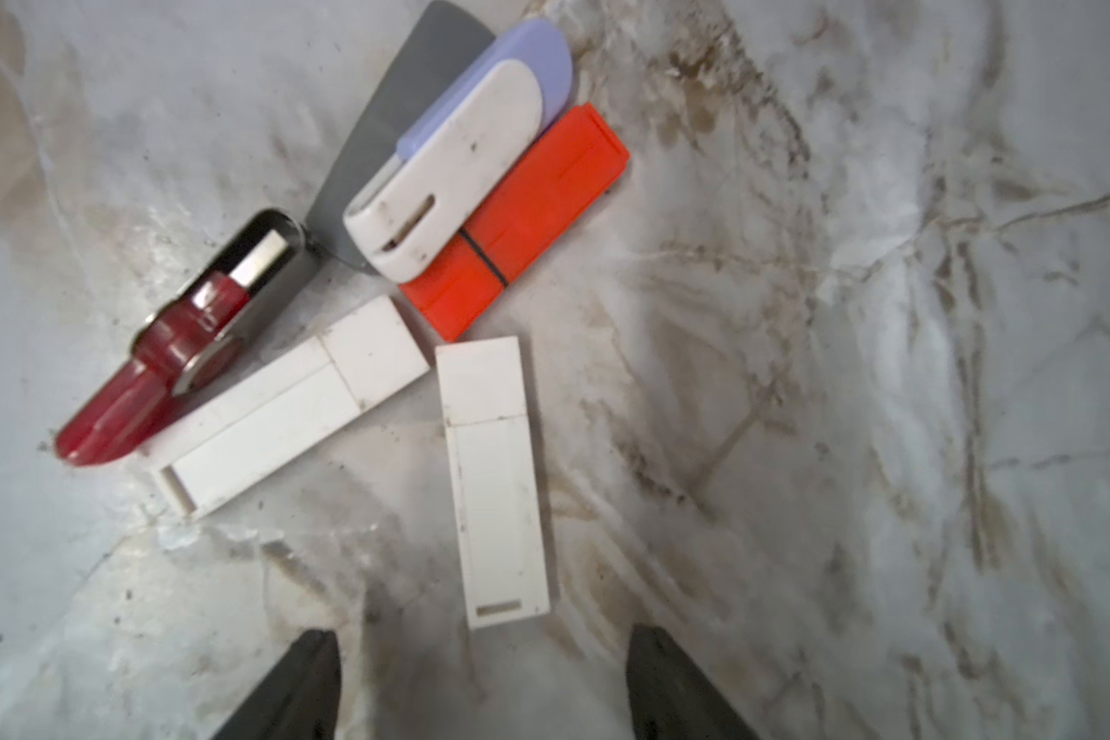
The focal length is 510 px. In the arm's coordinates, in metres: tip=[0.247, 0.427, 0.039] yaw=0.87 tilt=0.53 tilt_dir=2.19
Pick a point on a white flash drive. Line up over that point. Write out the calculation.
White flash drive: pixel (498, 479)
Going straight down, the gripper lands at: (482, 626)
Gap right in the image ≈ 0.003 m
Gap up in the image ≈ 0.030 m
Image right, in the arm's axes = (cos(yaw), sin(yaw)) = (cos(0.87), sin(0.87)) = (0.645, 0.764)
Image up, in the arm's axes = (-sin(yaw), cos(yaw)) = (-0.764, 0.645)
Move = gap right × image right + gap up × image up = 0.003 × (0.645, 0.764) + 0.030 × (-0.764, 0.645) = (-0.021, 0.022) m
New position = tip + move = (0.247, 0.427) + (-0.021, 0.022) = (0.226, 0.449) m
Distance to move = √((-0.021)² + 0.022²) = 0.030 m
Lined up to begin with (within 0.02 m)? 0.030 ≥ 0.02, so no
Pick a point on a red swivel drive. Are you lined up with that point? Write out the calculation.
Red swivel drive: pixel (179, 361)
Going straight down, the gripper lands at: (482, 626)
Gap right in the image ≈ -0.056 m
Gap up in the image ≈ 0.051 m
Image right, in the arm's axes = (cos(yaw), sin(yaw)) = (cos(0.87), sin(0.87)) = (0.645, 0.764)
Image up, in the arm's axes = (-sin(yaw), cos(yaw)) = (-0.764, 0.645)
Move = gap right × image right + gap up × image up = -0.056 × (0.645, 0.764) + 0.051 × (-0.764, 0.645) = (-0.075, -0.010) m
New position = tip + move = (0.247, 0.427) + (-0.075, -0.010) = (0.172, 0.417) m
Distance to move = √((-0.075)² + (-0.010)²) = 0.076 m
Lined up (within 0.02 m)? 0.076 ≥ 0.02, so no
